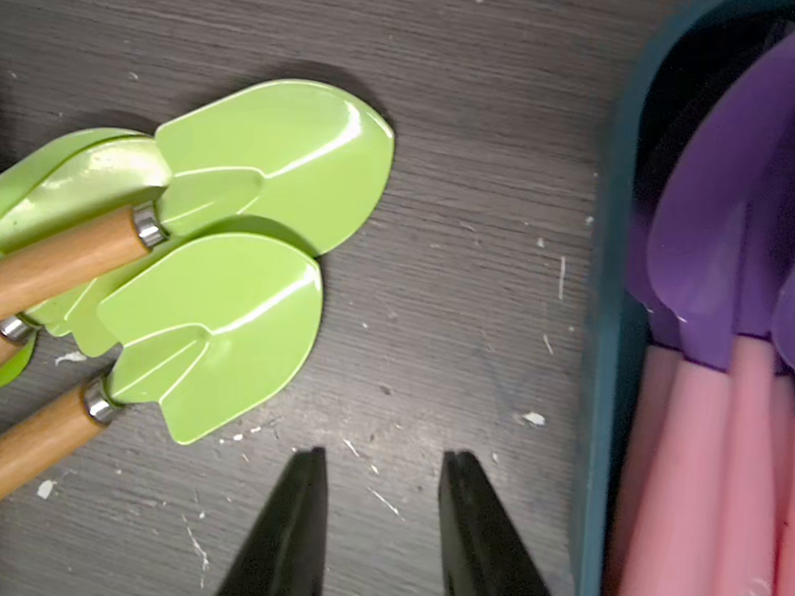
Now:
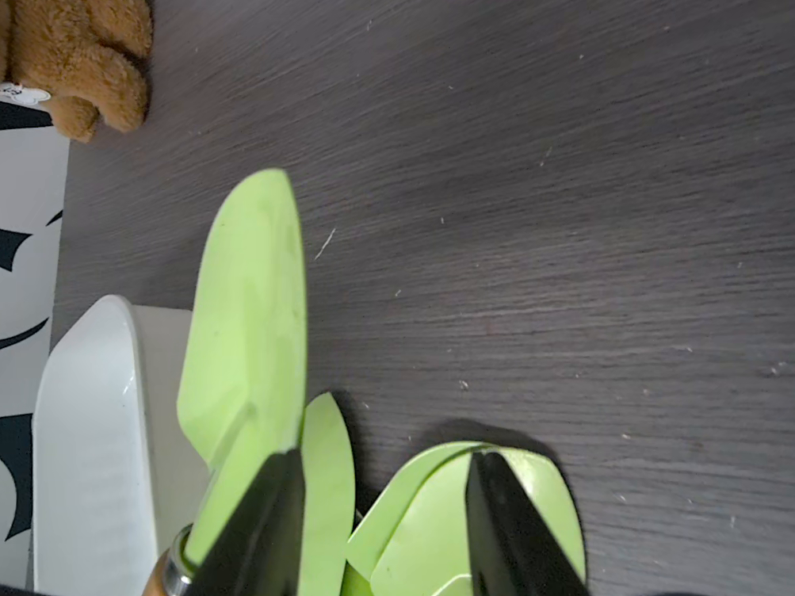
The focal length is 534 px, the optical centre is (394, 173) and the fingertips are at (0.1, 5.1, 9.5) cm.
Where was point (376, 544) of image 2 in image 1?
[6, 200]
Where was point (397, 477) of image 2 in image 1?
[41, 150]
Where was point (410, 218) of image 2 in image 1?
out of view
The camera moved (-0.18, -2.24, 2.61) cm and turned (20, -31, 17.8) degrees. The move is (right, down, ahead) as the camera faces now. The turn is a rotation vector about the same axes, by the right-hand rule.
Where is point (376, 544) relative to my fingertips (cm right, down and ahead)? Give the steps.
Match in image 1: (6, 200)
Lens distortion: small, but non-square pixels can throw off triangulation
Depth ≈ 23.9 cm
Right of the camera ≈ -0.8 cm
Down from the camera ≈ 15.5 cm
From the fingertips = (right, down, depth) - fingertips = (-0.8, 15.5, 23.9) - (0.1, 5.1, 9.5) = (-0.9, 10.4, 14.4) cm
If I closed now, would that point be between the fingertips? no
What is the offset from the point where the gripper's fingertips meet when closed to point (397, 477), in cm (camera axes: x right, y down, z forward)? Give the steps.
Match in image 1: (41, 150)
Lens distortion: small, but non-square pixels can throw off triangulation
Depth ≈ 23.7 cm
Right of the camera ≈ 0.2 cm
Down from the camera ≈ 12.6 cm
From the fingertips = (right, down, depth) - fingertips = (0.2, 12.6, 23.7) - (0.1, 5.1, 9.5) = (0.1, 7.5, 14.2) cm
If I closed now, would that point be between the fingertips? no
